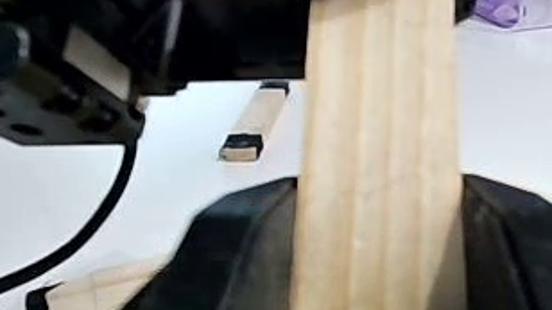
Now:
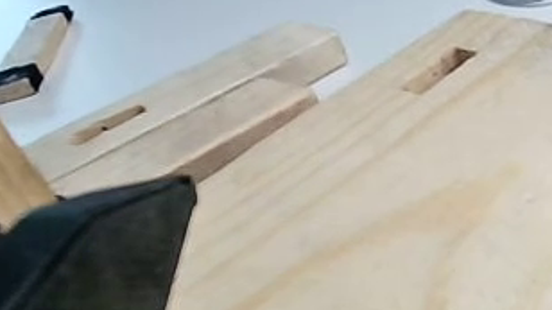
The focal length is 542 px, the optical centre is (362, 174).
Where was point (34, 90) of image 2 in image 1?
[256, 157]
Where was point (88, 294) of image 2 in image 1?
on the gripper
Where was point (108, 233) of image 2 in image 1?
on the gripper
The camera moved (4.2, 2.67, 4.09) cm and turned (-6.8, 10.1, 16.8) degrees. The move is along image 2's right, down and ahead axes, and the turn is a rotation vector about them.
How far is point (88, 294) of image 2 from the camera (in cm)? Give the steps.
In image 1: it moves with the camera, so can't triangulate
Depth ~ 6.8 cm
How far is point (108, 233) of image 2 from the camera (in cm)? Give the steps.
In image 1: it moves with the camera, so can't triangulate
Depth ~ 7.3 cm
